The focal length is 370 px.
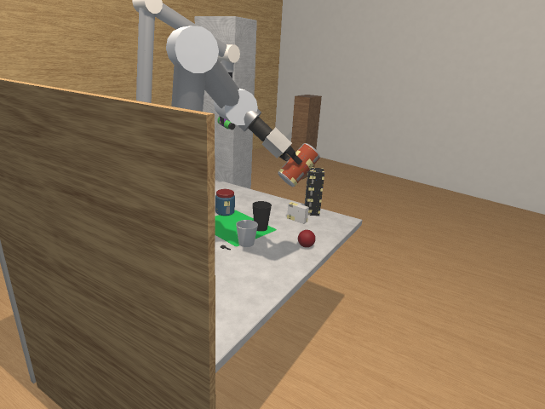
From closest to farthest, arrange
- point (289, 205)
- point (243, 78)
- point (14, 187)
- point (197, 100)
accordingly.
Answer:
1. point (197, 100)
2. point (14, 187)
3. point (289, 205)
4. point (243, 78)

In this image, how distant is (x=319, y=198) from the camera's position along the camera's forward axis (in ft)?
5.34

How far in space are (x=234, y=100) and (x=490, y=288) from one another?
2134 mm

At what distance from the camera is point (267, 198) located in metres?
1.83

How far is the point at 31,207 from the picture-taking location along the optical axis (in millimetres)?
1034

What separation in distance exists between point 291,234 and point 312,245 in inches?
5.07

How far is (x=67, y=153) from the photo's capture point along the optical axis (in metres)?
0.85

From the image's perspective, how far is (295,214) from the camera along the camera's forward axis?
1.58 metres

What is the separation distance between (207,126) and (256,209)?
84.6 centimetres

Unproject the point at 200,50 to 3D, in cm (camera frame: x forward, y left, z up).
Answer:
(81.5, 15.9, 34.0)

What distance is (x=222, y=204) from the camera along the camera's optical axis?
1.58m

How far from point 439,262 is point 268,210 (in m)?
1.69

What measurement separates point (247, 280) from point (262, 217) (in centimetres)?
35.0

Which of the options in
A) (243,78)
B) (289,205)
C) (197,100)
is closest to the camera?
(197,100)

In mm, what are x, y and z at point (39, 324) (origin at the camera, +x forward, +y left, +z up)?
(1263, 798, -410)

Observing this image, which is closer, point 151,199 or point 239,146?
point 151,199

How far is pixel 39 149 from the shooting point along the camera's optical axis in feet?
3.00

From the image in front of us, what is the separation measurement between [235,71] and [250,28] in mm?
333

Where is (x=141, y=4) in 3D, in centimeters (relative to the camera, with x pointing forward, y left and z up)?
(123.2, 43.7, 66.8)

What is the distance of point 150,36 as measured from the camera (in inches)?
50.21

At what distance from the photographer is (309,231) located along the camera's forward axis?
1359 millimetres

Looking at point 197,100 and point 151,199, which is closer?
point 151,199
